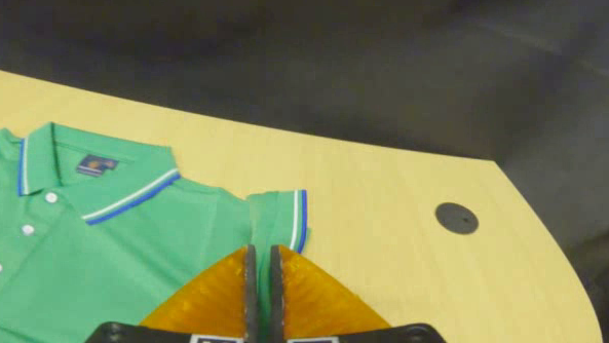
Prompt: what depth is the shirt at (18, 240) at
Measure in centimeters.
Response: The camera is 17.2 cm from the shirt at (18, 240).

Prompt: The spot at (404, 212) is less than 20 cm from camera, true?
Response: Nope.

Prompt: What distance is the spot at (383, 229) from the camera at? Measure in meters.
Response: 0.304 m, roughly.

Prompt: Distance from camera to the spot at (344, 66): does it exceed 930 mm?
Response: Nope.

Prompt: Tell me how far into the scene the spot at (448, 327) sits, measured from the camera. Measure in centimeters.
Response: 21.5 cm or so.

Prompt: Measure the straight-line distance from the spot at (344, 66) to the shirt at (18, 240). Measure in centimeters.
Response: Around 40.4 cm, point to point.

